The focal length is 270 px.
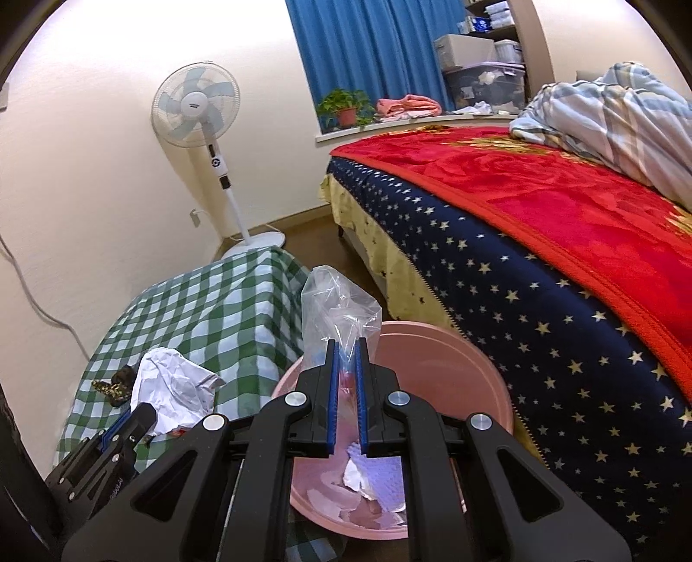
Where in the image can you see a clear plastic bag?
(337, 311)

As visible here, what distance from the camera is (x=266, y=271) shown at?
0.48 metres

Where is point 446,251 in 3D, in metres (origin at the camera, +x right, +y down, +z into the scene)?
(0.112, -0.036, 0.279)

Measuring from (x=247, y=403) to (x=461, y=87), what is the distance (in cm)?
257.2

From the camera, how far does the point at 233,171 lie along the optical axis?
4.443ft

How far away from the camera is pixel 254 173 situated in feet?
4.60

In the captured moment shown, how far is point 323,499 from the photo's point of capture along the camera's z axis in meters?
0.20

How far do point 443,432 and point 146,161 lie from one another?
1.26 meters

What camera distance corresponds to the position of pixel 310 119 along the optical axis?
4.341 ft

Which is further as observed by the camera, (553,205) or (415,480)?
(553,205)

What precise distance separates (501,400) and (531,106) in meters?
1.04

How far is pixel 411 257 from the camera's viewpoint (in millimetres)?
378

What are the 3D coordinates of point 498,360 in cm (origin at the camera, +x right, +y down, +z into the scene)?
(15.3, 7.6, 22.7)

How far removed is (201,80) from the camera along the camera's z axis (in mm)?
806

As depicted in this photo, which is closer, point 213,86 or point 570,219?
point 570,219

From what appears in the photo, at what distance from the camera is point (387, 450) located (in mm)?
64

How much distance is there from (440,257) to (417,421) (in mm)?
257

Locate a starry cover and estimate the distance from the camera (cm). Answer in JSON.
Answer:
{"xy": [541, 324], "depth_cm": 15.7}

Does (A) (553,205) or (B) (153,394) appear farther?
(A) (553,205)

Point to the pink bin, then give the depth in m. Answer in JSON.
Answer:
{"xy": [437, 368], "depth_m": 0.313}
